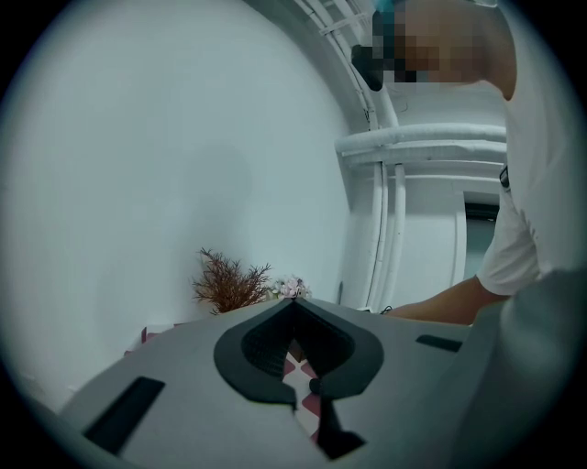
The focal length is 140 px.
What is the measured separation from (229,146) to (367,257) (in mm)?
1196

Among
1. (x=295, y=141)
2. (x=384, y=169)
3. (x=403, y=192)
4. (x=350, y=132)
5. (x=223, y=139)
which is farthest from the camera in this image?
(x=350, y=132)

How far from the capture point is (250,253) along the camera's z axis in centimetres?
55.2

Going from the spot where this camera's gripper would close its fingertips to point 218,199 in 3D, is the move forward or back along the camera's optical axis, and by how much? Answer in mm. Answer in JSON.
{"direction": "forward", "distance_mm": 327}

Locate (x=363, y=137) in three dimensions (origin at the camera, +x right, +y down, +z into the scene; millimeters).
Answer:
(563, -764, 905)

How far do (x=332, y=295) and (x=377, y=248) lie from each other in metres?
0.605

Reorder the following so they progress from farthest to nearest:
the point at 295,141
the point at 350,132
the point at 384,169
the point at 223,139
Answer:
the point at 350,132 > the point at 384,169 > the point at 295,141 > the point at 223,139

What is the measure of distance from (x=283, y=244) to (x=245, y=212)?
0.857 feet

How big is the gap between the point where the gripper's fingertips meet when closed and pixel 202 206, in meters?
0.439

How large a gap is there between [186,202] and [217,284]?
274 millimetres

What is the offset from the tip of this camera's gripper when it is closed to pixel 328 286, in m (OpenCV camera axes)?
(0.308, 0.415, 1.047)

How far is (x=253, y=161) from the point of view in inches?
20.68

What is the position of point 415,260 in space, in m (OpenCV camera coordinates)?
(1.070, 0.238, 0.962)

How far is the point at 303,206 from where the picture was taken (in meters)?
0.794

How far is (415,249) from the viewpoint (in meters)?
0.976

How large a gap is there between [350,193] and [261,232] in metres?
1.166

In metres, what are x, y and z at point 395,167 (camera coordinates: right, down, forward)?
(0.927, -0.599, 1.011)

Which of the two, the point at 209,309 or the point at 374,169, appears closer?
the point at 209,309

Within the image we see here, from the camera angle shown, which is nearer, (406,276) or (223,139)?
(223,139)

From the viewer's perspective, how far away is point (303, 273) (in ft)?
2.765

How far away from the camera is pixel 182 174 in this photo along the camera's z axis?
0.338 meters

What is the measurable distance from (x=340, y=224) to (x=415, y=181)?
0.873 meters

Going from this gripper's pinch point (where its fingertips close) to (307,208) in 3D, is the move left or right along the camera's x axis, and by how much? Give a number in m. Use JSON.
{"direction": "right", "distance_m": 0.082}

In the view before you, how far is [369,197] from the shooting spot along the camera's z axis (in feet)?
4.349

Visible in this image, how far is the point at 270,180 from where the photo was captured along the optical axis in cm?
59.9

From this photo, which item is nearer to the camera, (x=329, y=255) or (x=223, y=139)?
(x=223, y=139)

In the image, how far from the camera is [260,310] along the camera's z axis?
8.8 cm
